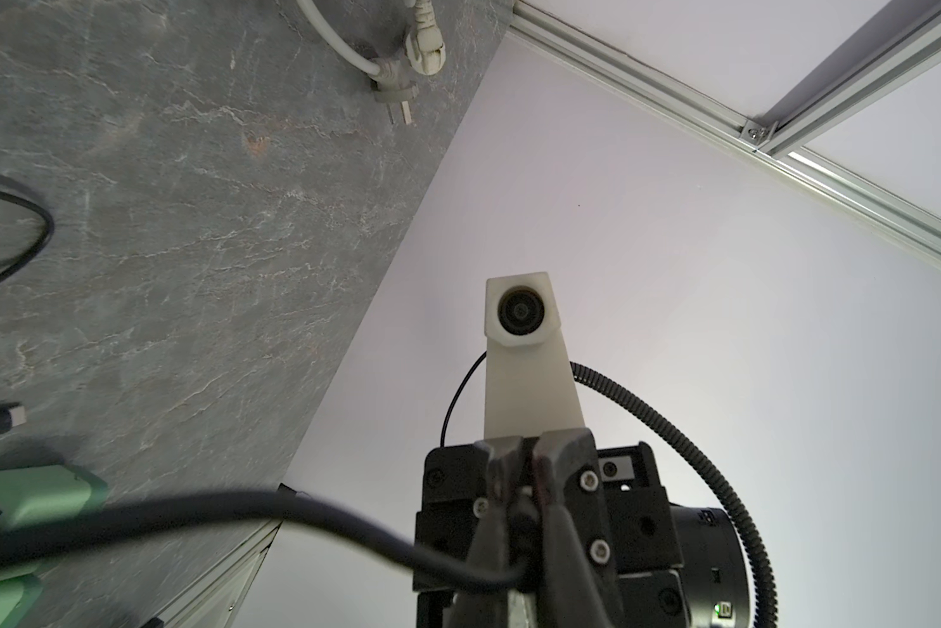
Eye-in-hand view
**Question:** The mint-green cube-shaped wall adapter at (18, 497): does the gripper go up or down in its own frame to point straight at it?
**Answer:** To aim directly at the mint-green cube-shaped wall adapter at (18, 497), the end effector must shift, in its own frame, down.

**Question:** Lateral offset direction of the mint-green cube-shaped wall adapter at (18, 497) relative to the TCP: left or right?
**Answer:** From what I can see, left.

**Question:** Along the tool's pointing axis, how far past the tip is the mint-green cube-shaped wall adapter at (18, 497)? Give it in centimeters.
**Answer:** The mint-green cube-shaped wall adapter at (18, 497) is 6.6 cm ahead.

